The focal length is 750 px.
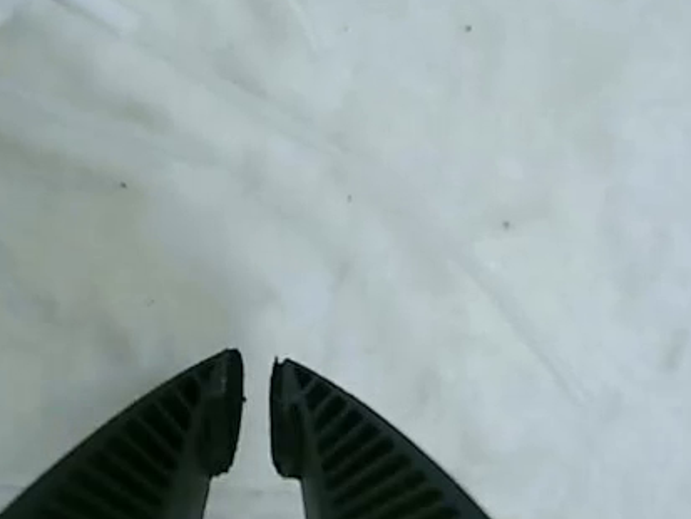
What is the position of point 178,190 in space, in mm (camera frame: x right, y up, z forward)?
(-33, 14, 148)

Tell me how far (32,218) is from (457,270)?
0.09m

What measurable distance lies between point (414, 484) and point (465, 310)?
6.4cm

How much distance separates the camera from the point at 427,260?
0.16m

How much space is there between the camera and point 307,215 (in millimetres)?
154

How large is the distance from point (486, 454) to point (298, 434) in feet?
0.21

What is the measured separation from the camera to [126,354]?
0.485 feet

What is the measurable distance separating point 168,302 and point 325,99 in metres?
0.05

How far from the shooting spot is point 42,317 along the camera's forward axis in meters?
0.14

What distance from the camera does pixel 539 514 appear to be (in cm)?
17.2

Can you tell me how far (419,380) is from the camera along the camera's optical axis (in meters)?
0.16

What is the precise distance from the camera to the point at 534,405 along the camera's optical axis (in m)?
0.17

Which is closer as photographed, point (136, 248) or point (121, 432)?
point (121, 432)

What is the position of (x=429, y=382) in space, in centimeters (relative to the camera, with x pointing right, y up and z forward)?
(1.8, -2.7, 16.3)

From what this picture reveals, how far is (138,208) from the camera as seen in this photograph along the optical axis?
5.76 inches

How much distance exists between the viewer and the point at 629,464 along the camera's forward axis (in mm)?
177

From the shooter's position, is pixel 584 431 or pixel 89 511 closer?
pixel 89 511

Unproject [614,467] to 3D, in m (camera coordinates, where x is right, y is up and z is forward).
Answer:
(0.062, -0.048, 0.176)

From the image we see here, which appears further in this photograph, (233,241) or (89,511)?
(233,241)

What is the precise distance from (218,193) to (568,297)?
0.08 m

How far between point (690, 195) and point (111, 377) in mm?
134
